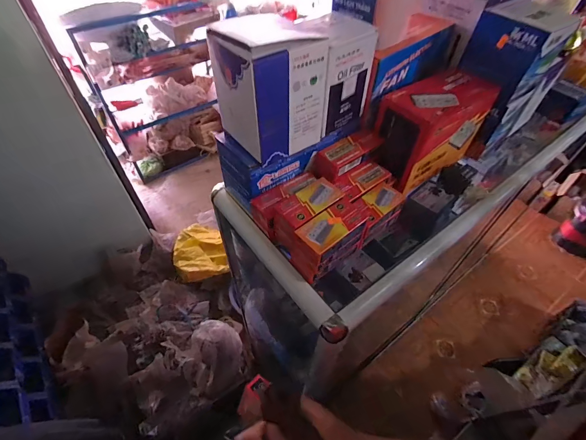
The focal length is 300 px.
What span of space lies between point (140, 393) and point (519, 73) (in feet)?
5.083

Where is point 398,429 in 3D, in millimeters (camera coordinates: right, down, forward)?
(518, 1032, 1495)

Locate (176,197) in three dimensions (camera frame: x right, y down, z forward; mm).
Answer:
(-870, -171, 2265)

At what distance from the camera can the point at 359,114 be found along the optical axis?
1.855ft

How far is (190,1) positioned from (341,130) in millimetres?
1926

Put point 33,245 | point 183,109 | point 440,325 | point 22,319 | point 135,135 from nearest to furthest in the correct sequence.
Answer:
point 22,319, point 33,245, point 440,325, point 135,135, point 183,109

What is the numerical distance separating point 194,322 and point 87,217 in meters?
0.734

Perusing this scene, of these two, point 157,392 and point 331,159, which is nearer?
point 331,159

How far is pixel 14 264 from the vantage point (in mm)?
1336

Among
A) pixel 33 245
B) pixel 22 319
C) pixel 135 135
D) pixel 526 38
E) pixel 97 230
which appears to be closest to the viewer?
pixel 526 38

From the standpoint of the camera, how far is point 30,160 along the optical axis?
4.090 feet

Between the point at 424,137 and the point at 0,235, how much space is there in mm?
1643

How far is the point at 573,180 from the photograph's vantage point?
6.658 feet

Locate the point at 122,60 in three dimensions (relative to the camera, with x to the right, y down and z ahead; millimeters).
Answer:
(-1032, -964, 1836)

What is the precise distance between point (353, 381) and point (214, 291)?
880 mm

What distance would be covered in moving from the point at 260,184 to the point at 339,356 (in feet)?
4.673

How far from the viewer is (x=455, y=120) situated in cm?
52.6

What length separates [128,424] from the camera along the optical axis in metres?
1.244

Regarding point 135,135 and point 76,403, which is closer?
point 76,403

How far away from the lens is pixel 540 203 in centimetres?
221.2

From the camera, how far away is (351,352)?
163.9 centimetres

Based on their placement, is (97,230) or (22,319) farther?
(97,230)

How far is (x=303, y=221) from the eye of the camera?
1.486 feet
